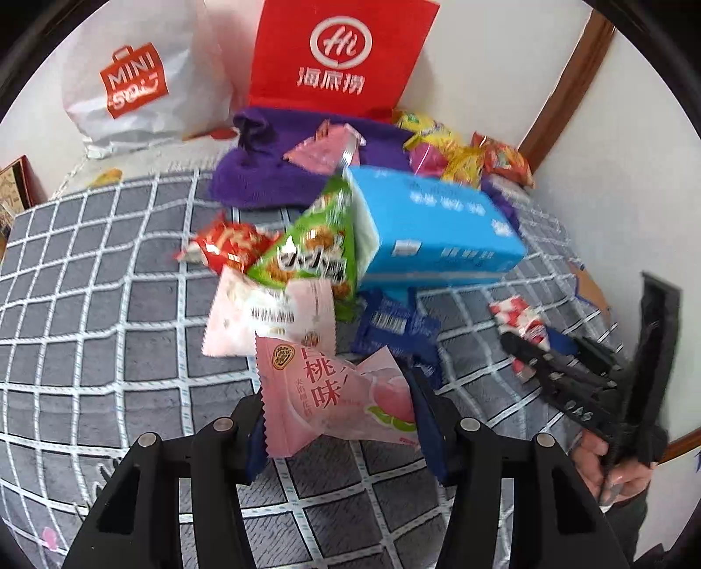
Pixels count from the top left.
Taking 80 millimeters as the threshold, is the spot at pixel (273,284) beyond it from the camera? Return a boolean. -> true
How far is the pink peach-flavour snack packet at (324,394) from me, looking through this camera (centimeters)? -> It's 9.1 centimeters away.
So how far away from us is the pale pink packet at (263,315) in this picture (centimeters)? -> About 14.2 centimeters.
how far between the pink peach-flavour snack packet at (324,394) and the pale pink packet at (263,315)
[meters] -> Somewhere around 0.069 meters.
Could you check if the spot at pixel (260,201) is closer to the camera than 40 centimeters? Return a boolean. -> true
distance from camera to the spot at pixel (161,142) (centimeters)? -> 25.5 centimeters or so.
